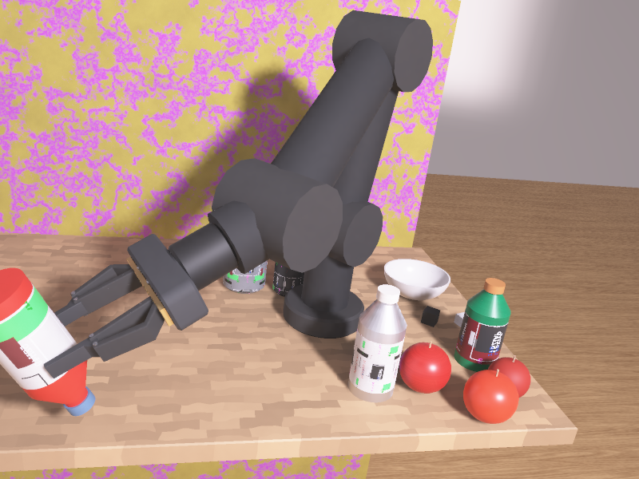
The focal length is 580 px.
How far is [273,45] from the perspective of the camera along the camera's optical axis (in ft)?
3.896

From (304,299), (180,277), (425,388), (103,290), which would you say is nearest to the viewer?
(180,277)

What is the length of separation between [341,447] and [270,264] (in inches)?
19.71

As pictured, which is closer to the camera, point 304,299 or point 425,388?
point 425,388

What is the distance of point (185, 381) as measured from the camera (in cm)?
79.1

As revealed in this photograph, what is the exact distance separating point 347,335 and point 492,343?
0.746 ft

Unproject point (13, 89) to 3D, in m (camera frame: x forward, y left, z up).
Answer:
(1.127, 0.595, 0.293)

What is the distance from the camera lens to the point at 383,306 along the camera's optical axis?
0.763 m

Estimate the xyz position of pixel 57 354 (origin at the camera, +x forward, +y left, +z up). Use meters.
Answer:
(0.568, 0.256, -0.112)

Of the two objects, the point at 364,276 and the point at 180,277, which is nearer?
the point at 180,277

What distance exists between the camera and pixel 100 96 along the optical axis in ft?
3.815

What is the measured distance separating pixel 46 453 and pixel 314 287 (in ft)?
1.455

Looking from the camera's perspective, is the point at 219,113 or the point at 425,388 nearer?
the point at 425,388

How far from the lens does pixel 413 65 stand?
0.845 meters

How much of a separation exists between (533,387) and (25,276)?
2.344 ft

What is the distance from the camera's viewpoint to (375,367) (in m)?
0.777

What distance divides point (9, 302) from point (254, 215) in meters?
0.247

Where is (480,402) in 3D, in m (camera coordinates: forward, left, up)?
(0.759, -0.211, -0.214)

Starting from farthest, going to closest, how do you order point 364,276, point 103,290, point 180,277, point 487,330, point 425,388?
1. point 364,276
2. point 487,330
3. point 425,388
4. point 103,290
5. point 180,277

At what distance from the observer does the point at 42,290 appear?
0.964 m

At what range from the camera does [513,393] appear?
76.2 centimetres

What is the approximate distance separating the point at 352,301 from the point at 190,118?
535 millimetres

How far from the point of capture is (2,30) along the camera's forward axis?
3.557 ft
